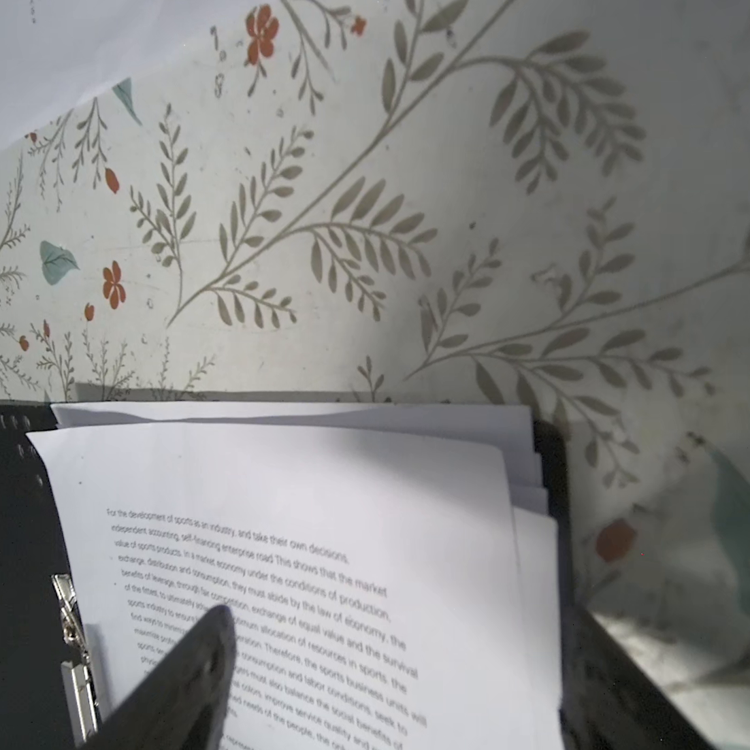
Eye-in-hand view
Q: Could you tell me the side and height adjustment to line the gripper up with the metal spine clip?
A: Move 137 millimeters left and 111 millimeters down.
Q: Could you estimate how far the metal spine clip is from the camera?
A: The depth is 198 millimeters.
